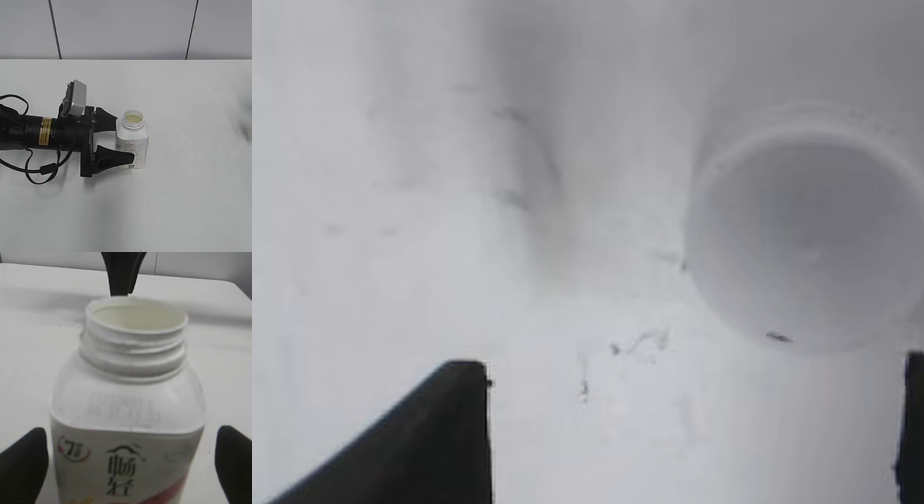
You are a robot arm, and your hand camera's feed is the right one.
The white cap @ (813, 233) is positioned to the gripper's right.
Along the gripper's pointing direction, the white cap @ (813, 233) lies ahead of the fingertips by 17 mm.
